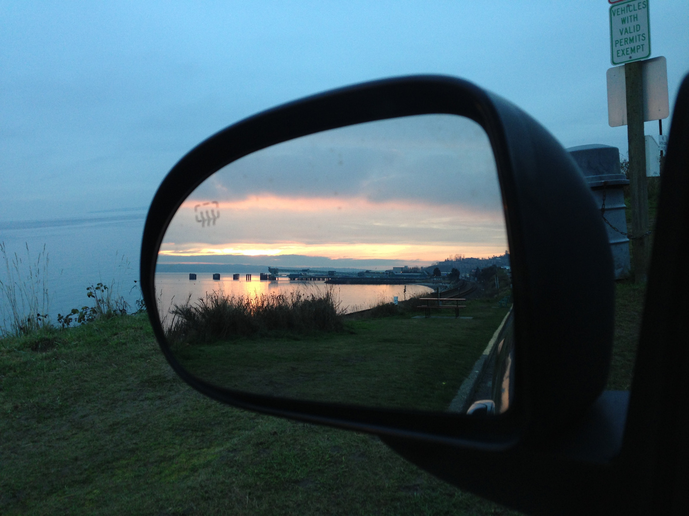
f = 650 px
1. Of the spot at column 424, row 86 and the mirror housing, which has the smaller depth?
the mirror housing
2. Which is more close to camera, the spot at column 517, row 154 or the spot at column 381, row 384?
the spot at column 517, row 154
3. In this picture, how far from the camera is the spot at column 344, row 370?
44.0 cm
4. Let me check the distance from the spot at column 344, row 370 to the mirror housing at pixel column 533, row 237.
17.3 cm
